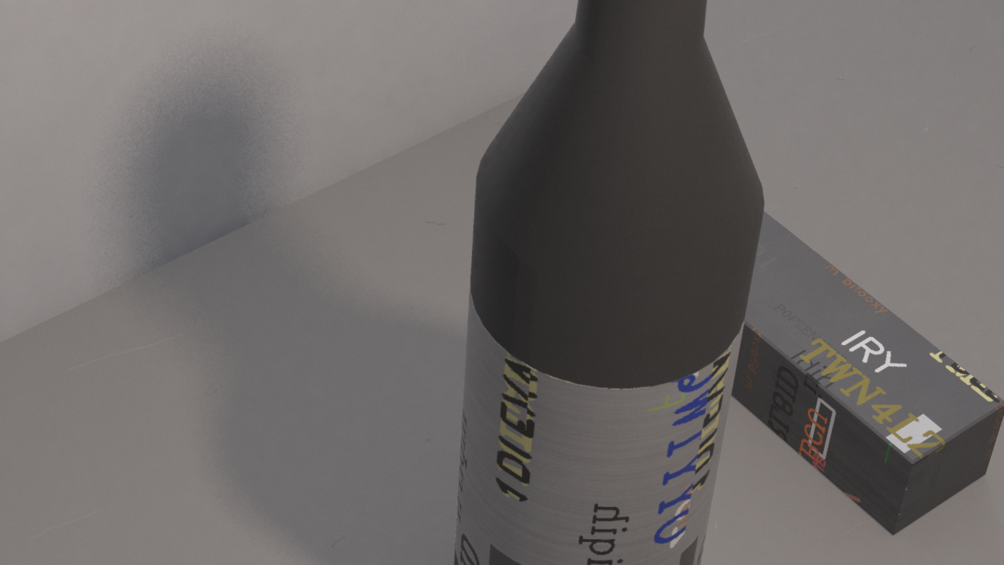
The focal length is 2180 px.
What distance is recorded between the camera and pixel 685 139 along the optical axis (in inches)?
21.09

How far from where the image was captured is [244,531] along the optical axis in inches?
28.43

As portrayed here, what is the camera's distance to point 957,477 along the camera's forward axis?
0.74m

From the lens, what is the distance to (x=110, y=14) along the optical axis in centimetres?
72.2

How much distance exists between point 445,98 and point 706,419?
301 millimetres

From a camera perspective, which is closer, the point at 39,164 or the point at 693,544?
the point at 693,544

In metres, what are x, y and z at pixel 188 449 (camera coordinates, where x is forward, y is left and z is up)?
(0.747, 0.107, -0.057)

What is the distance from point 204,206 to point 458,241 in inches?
3.81

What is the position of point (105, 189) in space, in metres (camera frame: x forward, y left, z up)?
(0.769, 0.140, 0.033)

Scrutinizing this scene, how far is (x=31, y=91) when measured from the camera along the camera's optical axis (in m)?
0.72

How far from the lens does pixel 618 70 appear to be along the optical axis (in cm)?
52.7

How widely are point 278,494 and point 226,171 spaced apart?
0.444 feet

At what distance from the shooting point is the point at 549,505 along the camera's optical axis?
0.61m

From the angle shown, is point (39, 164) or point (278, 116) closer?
point (39, 164)

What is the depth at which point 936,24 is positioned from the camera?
0.95 m

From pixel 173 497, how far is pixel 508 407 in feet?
0.60

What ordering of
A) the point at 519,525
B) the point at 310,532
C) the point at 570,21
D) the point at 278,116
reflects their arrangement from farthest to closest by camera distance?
1. the point at 570,21
2. the point at 278,116
3. the point at 310,532
4. the point at 519,525

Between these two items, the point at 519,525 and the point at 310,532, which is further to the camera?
the point at 310,532

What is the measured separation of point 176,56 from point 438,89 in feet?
0.45

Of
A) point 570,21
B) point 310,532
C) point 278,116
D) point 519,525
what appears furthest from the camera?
point 570,21

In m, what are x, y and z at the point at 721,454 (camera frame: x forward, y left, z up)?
(0.758, -0.076, -0.060)

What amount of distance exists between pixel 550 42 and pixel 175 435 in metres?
0.24

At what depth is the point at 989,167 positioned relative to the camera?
878 millimetres
